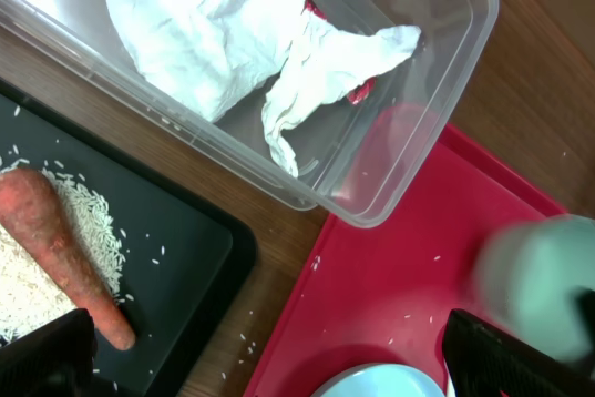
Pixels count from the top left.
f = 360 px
does the gripper need to shift right to line up with the black tray near (184,289) Answer: no
Say whether the red tray near (380,287) is left of the gripper. Answer: no
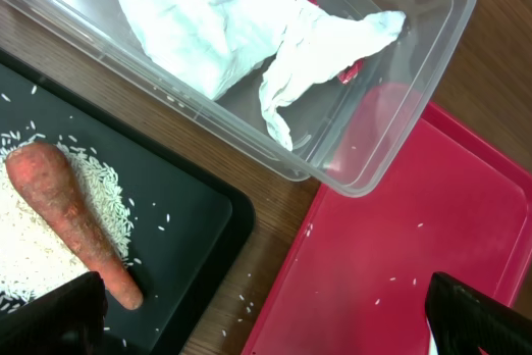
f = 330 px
does the gripper need to shift right to line up with the black tray near (188,253) Answer: no
Say whether the rice near (24,262) is left of the gripper. Answer: yes
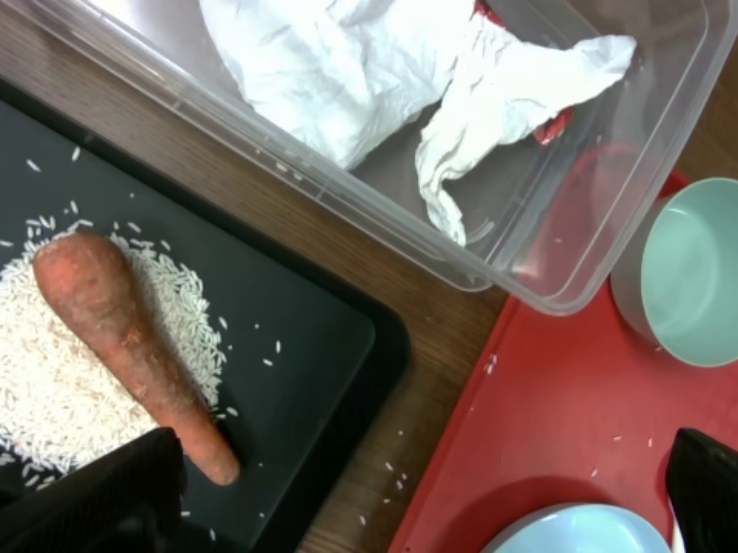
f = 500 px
does the gripper need to shift right to line up with the black tray near (308,400) Answer: no
Say whether the rice near (57,412) is left of the gripper. Answer: yes
